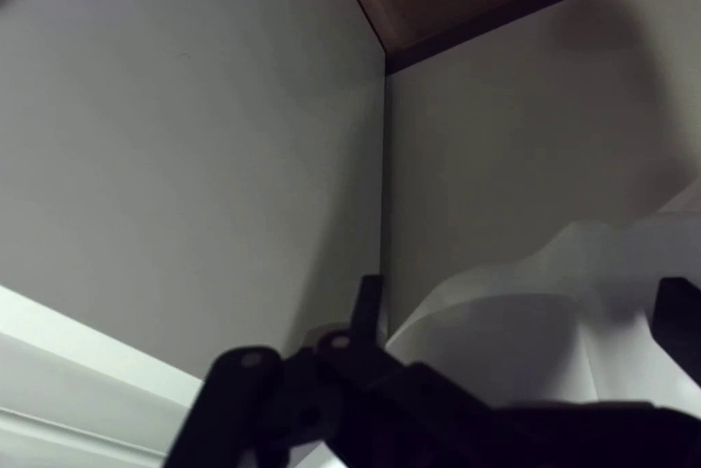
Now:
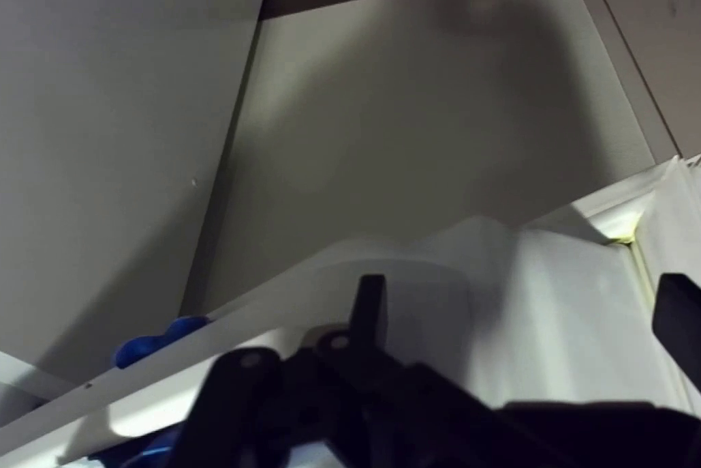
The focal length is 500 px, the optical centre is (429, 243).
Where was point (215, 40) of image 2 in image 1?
[360, 108]
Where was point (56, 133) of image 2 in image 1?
[278, 221]
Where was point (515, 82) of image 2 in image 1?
[653, 90]
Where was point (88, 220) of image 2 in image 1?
[308, 291]
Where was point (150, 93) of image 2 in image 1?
[328, 169]
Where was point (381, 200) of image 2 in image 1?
[538, 231]
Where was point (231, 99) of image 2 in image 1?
[379, 158]
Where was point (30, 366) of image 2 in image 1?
hidden
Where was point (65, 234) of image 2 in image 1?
[296, 307]
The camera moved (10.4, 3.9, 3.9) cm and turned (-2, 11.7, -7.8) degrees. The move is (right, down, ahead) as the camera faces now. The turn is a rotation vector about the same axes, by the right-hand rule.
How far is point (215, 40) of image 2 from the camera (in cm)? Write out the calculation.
Same point in image 1: (360, 108)
Lens distortion: small
Corrected for the turn = (360, 108) rotated by (2, -11.7, 7.8) degrees = (272, 66)
Shift in x = 272 - 215 = 57 px
Pixels from centre = 272 - 429 = -157 px
Depth = (focal length * move right - pixels from centre * move ahead) / shift = (500 * 10.4 - (-157) * 3.9) / 57 = (5200 - (-612.3)) / 57 = 5812.3 / 57 = 102.0 cm
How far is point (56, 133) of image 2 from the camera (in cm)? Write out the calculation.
Same point in image 1: (278, 221)
Lens distortion: small
Corrected for the turn = (278, 221) rotated by (2, -11.7, 7.8) degrees = (163, 171)
Shift in x = 163 - 56 = 107 px
Pixels from centre = 163 - 429 = -266 px
Depth = (focal length * move right - pixels from centre * move ahead) / shift = (500 * 10.4 - (-266) * 3.9) / 107 = (5200 - (-1037.4)) / 107 = 6237.4 / 107 = 58.3 cm
